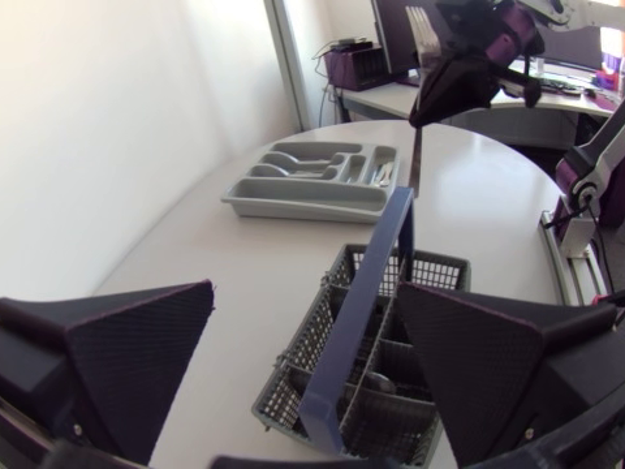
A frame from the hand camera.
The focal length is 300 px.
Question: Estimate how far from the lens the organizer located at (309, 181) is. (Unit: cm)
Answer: 61.9

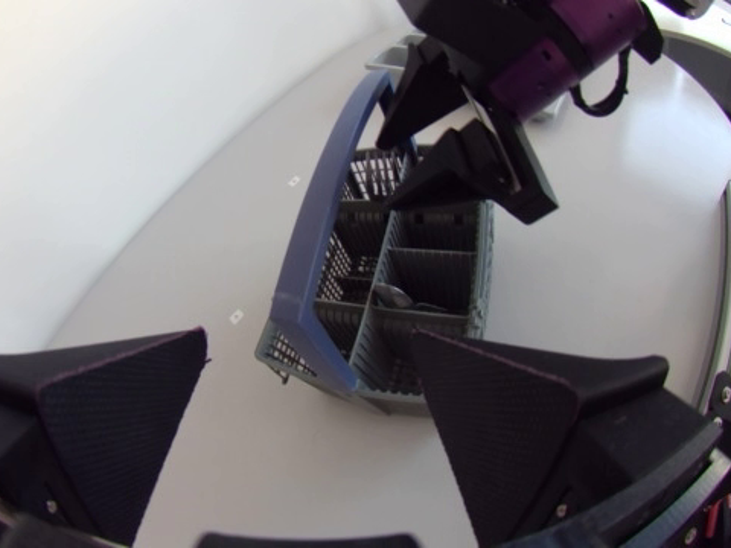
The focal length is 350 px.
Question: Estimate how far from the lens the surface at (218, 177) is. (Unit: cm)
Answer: 60.6

